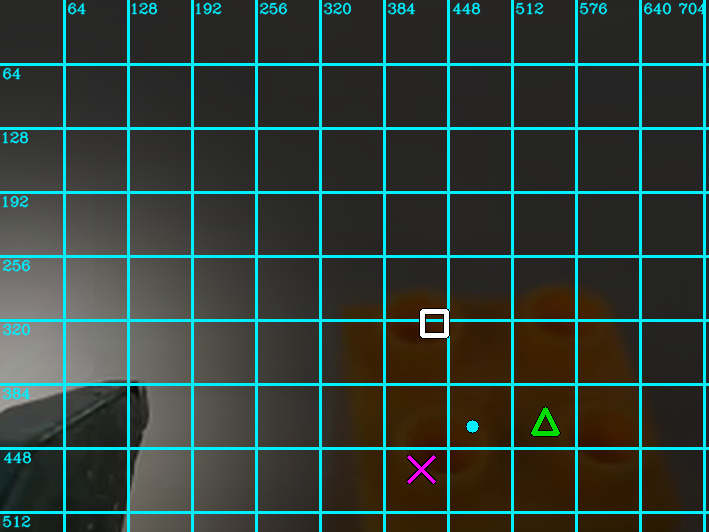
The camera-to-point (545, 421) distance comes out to 0.110 meters.
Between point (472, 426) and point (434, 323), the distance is 0.018 meters.
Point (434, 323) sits 0.121 meters from the camera.
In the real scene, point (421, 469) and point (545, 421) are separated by 0.017 meters, point to point.
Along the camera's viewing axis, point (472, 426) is 0.107 meters out.
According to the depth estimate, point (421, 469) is 0.102 meters from the camera.
